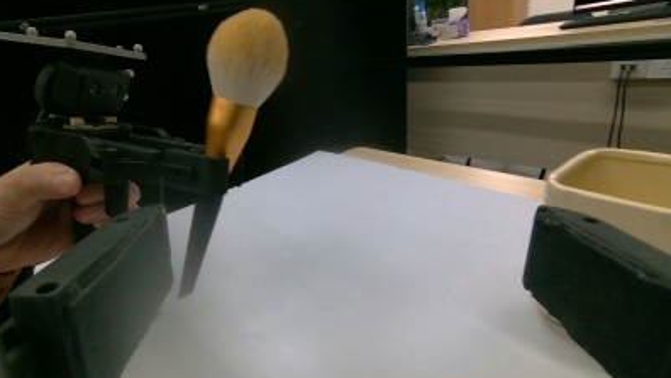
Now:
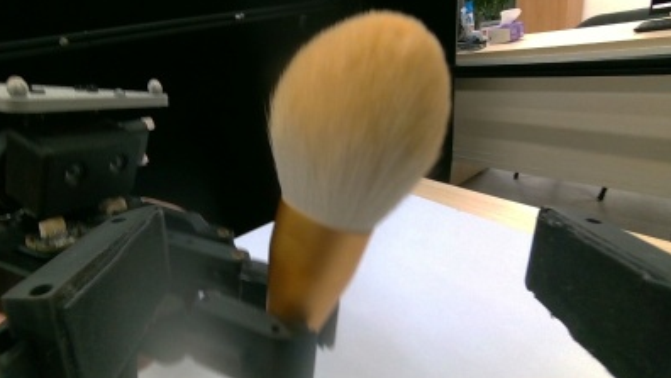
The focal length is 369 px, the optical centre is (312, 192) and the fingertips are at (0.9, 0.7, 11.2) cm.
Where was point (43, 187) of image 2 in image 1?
[79, 91]
